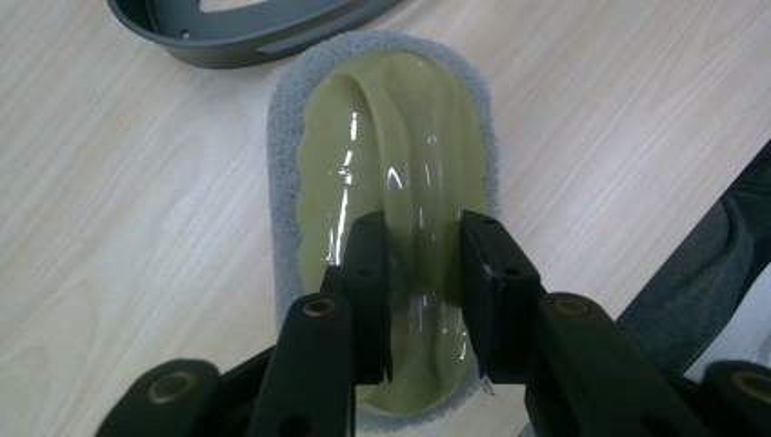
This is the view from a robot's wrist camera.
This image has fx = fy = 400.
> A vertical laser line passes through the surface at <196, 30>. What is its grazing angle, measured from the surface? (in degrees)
87
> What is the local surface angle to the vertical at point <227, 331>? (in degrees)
90
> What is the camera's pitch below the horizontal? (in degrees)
79
